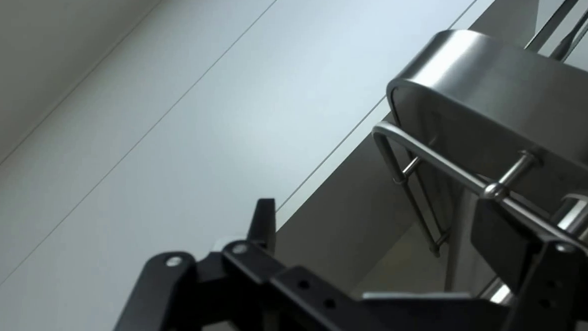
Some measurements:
depth check: point (181, 138) vs point (397, 84), which is farther
Tell me briefly. Point (181, 138) lies farther out.
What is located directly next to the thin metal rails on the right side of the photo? A shiny silver object with rounded corners is next to the thin metal rails.
At what distance from the camera does point (168, 289) appear? Tell me briefly. 95 mm.
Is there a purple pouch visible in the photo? No, there is no purple pouch visible in the photo.
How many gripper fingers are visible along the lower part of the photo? Two fingers
Estimate how far from the lens the silver container at (586, 219) is. Tell me briefly. Its depth is about 189 mm.
How far away from the viewer does point (558, 151) sit? Tell me briefly. The depth is 184 mm.
